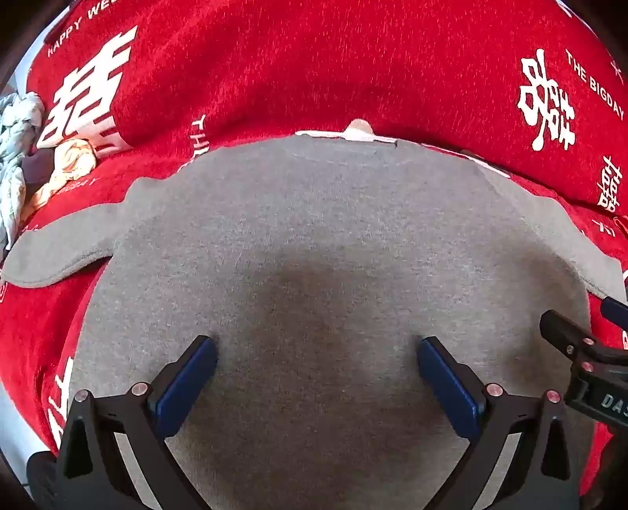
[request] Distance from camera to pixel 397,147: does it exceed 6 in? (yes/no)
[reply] Yes.
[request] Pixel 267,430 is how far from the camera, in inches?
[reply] Pixel 267,430 sits about 3.5 in away.
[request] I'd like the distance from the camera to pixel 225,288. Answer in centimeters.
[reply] 12.9 cm, roughly.
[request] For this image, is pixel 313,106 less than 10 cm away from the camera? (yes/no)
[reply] No.
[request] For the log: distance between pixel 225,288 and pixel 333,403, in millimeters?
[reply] It comes to 83 mm.
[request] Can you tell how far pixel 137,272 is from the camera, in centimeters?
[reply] Around 13.6 cm.
